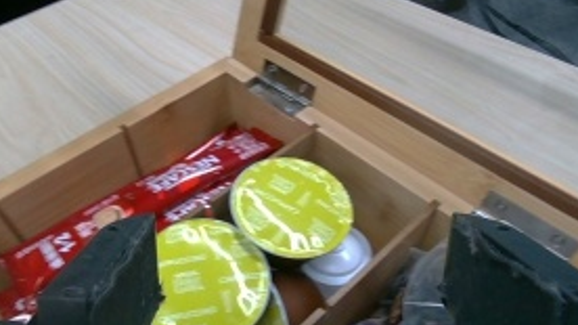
Query: Estimate the hinge near 279,87's real width, not how big it looks in the image. Tell me briefly.
Result: Maybe 0.7 inches.
Query: How far is the lid near 210,261 from me, looking through this camera? Tell me briefly.
Result: The lid near 210,261 sits about 7.2 inches away.
Query: What's the depth of the hinge near 279,87 in this frame? Tell me briefly.
Result: 9.8 inches or so.
